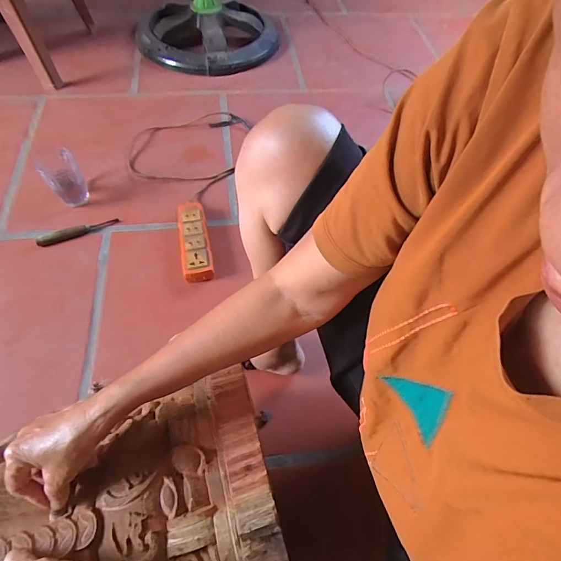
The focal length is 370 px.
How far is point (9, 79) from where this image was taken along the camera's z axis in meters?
1.143

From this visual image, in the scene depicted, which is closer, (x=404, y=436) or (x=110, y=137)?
(x=404, y=436)

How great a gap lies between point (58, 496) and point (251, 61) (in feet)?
4.128

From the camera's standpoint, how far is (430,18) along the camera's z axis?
146.3cm

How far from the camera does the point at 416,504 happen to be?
12.04 inches

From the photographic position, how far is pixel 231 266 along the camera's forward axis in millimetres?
800

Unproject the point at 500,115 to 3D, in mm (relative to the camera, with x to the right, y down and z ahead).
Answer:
(110, -82, 187)

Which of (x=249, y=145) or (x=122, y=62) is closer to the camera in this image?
(x=249, y=145)

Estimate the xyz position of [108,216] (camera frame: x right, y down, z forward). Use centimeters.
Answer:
(-39.9, -14.8, 86.5)

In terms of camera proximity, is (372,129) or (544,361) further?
(372,129)

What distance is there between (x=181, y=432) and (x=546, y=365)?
37.5cm

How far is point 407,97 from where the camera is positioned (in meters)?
0.237

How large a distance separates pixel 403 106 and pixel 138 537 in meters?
0.452

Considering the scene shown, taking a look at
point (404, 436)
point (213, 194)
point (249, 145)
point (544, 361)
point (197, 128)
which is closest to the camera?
point (544, 361)

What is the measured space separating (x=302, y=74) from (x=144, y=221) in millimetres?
725

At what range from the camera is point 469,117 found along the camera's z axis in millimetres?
197

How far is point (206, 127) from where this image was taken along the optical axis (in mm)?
1053

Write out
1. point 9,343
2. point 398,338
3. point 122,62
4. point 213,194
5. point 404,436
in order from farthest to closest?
point 122,62, point 213,194, point 9,343, point 404,436, point 398,338

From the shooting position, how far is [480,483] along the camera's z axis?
0.226 metres

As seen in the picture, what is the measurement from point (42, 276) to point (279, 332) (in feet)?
2.068

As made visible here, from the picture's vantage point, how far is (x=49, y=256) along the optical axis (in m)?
0.800

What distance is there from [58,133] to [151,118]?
25.2cm

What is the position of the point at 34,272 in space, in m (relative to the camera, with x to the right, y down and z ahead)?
(-0.508, -0.017, 0.771)
